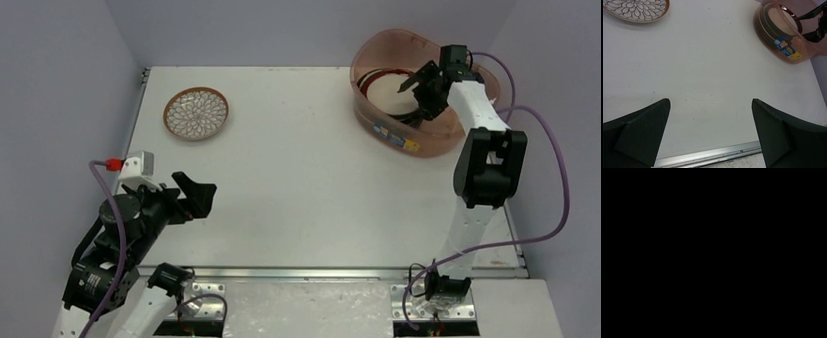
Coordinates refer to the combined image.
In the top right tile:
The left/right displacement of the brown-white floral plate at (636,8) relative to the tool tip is 239 millimetres to the left.
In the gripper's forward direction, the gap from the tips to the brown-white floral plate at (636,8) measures 367 millimetres.
